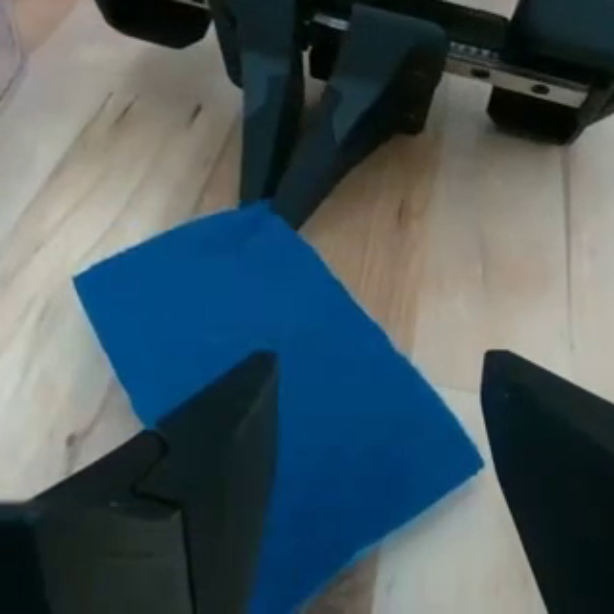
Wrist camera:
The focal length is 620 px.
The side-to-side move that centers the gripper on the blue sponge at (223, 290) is 1.5in left.
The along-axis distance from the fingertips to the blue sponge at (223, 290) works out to 2.5in.
